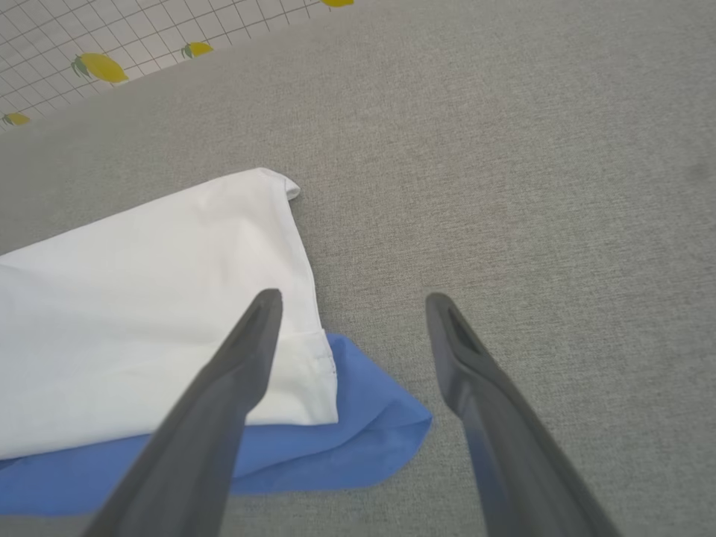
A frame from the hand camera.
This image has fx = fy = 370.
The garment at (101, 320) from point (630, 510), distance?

distance from the garment at (101, 320) to point (630, 510) is roughly 11.0 inches

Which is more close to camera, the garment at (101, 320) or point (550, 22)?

Checking the garment at (101, 320) against point (550, 22), the one with less depth is the garment at (101, 320).

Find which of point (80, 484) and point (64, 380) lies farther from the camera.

Of the pair point (80, 484) and point (64, 380), the one farther out is point (64, 380).

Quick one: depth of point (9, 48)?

From the viewpoint of this photo, point (9, 48) is 31.1 inches away.

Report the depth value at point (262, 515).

Point (262, 515) appears at a camera distance of 7.1 inches.

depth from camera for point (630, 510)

The distance between the lens and point (630, 510) is 5.7 inches.

